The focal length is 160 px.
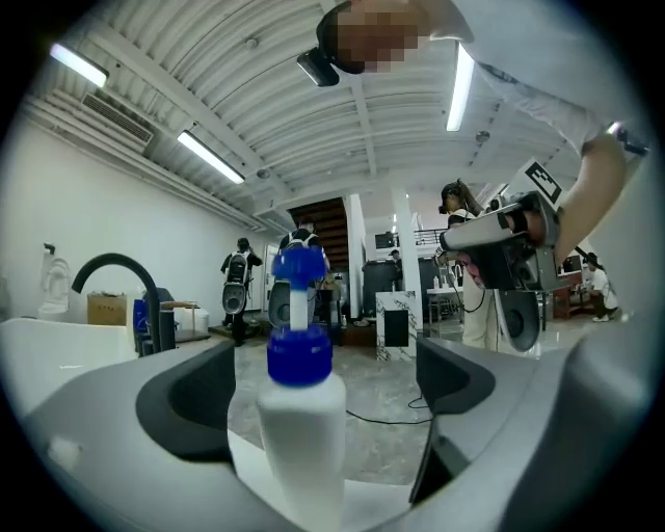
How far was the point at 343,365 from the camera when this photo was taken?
1.64m

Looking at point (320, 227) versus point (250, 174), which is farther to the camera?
point (320, 227)

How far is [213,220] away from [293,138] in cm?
241.4

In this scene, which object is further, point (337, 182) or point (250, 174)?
point (337, 182)

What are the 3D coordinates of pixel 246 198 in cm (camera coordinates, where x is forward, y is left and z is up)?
(309.5, 192.3, 145.4)

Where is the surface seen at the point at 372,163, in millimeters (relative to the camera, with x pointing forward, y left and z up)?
(2155, -610, 1561)

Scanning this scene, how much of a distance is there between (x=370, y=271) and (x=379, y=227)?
251.32 inches

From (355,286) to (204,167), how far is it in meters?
3.35

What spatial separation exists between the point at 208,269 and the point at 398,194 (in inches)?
152.70

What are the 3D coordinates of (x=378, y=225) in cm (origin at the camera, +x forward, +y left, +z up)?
(818.7, -246.7, 206.9)

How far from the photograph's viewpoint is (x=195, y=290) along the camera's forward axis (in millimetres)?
2416

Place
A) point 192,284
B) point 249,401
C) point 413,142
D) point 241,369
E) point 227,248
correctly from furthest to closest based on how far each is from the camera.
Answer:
point 227,248
point 192,284
point 413,142
point 241,369
point 249,401

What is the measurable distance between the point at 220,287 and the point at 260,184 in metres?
2.31

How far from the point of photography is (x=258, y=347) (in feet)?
6.83

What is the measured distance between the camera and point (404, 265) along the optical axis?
2199mm

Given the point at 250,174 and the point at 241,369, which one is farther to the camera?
the point at 250,174

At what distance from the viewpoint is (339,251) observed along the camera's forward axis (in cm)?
425.2

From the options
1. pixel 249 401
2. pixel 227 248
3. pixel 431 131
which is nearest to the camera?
pixel 249 401

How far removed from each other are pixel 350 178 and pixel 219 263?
125.95 inches

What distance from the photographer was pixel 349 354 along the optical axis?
6.360 ft

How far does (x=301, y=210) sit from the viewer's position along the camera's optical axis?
3.46 metres

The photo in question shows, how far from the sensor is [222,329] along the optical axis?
7.974ft

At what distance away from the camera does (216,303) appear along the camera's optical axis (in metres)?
2.81
